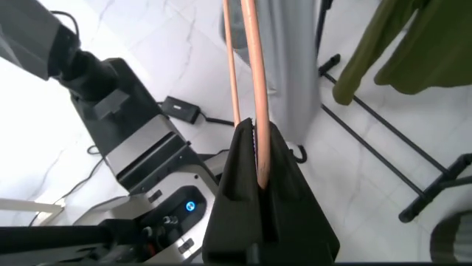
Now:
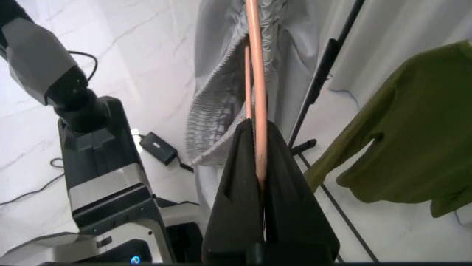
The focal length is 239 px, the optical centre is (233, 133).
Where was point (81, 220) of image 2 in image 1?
[127, 182]
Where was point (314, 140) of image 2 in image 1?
[338, 55]
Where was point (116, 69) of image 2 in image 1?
[112, 44]
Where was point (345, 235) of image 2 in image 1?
[392, 144]
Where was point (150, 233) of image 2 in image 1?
[196, 177]
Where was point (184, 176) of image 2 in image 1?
[214, 129]
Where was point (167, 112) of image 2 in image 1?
[177, 72]
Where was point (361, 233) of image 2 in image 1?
[408, 136]
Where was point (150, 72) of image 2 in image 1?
[147, 36]
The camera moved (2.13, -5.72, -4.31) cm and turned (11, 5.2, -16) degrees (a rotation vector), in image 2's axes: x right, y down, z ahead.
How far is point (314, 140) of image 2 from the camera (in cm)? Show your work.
Match in image 1: (338, 55)
Lens distortion: small
Without the rotation = (338, 55) rotated by (-11, -5.2, 16) degrees = (320, 131)
Parallax in y = 131 - 140 = -9 px, too small to triangulate
Depth ≈ 135.0 cm
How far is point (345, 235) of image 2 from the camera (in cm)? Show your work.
Match in image 1: (392, 144)
Lens distortion: small
Without the rotation = (392, 144) rotated by (-11, -5.2, 16) degrees = (354, 229)
Parallax in x = 354 - 345 = 9 px, too small to triangulate
Depth ≈ 110.6 cm
